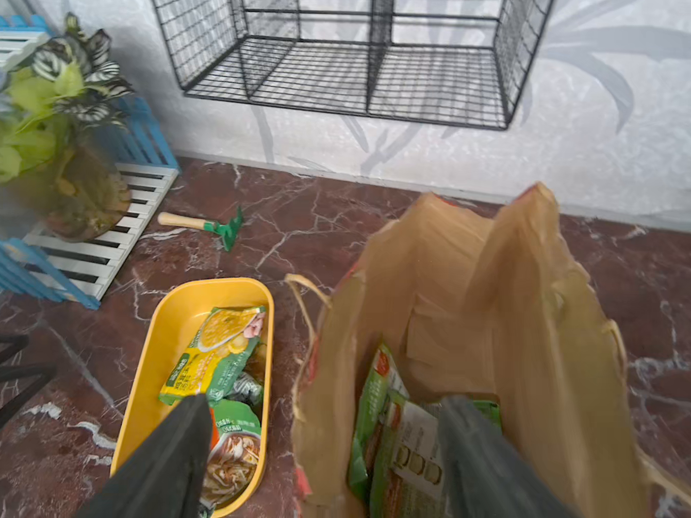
lateral move to align with the green packet near 382,374 - Right by 58 mm.
fingertips to the green packet near 382,374 along approach axis - 177 mm.
